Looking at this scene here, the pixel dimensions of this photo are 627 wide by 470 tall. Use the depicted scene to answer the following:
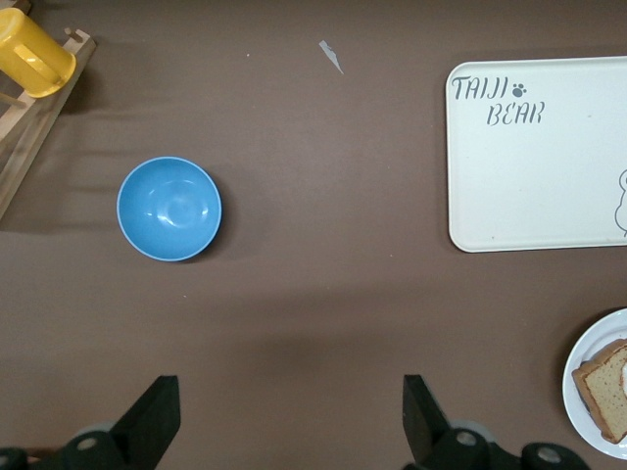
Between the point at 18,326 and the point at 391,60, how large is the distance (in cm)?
65.4

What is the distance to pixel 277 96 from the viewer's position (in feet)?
1.73

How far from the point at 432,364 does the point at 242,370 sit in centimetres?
27.8

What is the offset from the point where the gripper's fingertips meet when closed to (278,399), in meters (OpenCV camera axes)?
(-0.045, 0.173, 0.389)

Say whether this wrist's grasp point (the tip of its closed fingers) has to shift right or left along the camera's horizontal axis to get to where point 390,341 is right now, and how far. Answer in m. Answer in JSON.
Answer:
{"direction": "right", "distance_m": 0.117}

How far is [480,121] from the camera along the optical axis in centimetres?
53.3

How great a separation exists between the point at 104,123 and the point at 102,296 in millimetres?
244

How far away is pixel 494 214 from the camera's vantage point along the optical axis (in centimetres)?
54.0

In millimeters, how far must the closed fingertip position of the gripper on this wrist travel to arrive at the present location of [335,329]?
392

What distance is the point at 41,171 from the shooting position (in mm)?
529

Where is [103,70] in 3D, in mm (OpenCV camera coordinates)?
(-296, -236, 522)

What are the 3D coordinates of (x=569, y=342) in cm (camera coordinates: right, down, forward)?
(37.4, 15.2, 55.5)

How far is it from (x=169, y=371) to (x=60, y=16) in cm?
51.9

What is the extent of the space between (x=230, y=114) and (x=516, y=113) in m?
0.40

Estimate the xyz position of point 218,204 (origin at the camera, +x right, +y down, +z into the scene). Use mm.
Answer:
(-126, -46, 488)

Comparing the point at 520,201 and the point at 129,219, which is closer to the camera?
the point at 129,219

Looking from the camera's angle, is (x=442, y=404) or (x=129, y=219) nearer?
(x=129, y=219)

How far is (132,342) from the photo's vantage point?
1.790 ft

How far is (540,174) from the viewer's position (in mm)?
538

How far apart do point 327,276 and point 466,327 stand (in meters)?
0.22

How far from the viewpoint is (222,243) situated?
0.54 metres

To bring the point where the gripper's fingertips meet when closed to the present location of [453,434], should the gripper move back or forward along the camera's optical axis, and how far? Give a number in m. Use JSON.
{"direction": "back", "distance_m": 0.058}

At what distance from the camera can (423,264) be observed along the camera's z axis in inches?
21.45

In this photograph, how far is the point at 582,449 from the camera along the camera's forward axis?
1.854 feet
